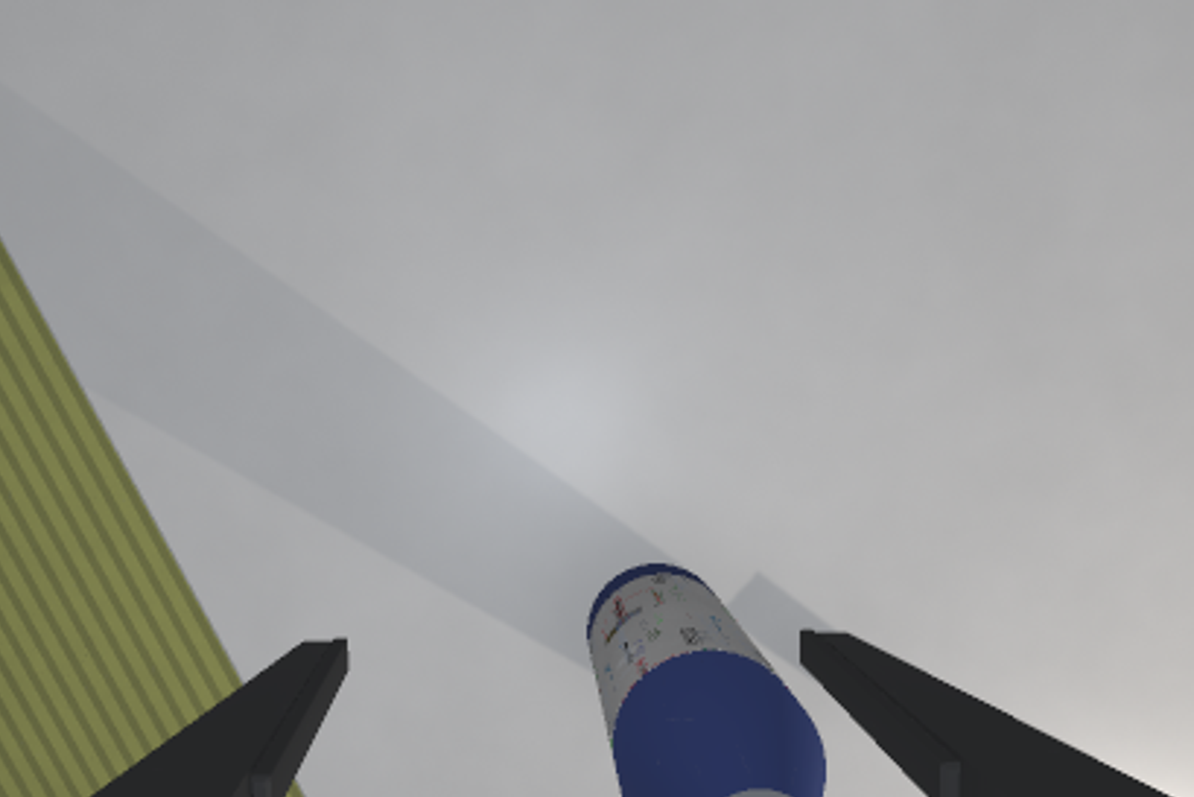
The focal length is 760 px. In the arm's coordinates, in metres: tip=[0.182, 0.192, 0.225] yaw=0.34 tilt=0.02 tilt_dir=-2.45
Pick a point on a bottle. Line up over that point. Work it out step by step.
Bottle: at (716, 757)
Spot straight below the gripper: (543, 469)
Gap right in the picture ≈ 0.039 m
Gap up in the picture ≈ -0.052 m
Picture right, in the arm's axes = (cos(yaw), sin(yaw)) = (cos(0.34), sin(0.34)) = (0.943, 0.333)
Picture up, in the arm's axes = (-sin(yaw), cos(yaw)) = (-0.333, 0.943)
Move = gap right * picture right + gap up * picture up = 0.039 * (0.943, 0.333) + (-0.052) * (-0.333, 0.943) = (0.054, -0.036) m
New position = tip + move = (0.182, 0.192) + (0.054, -0.036) = (0.236, 0.156) m
Length of the move = sqrt(0.054^2 + (-0.036)^2) = 0.065 m
Already lined up (within 0.02 m)? 0.065 >= 0.02, so no
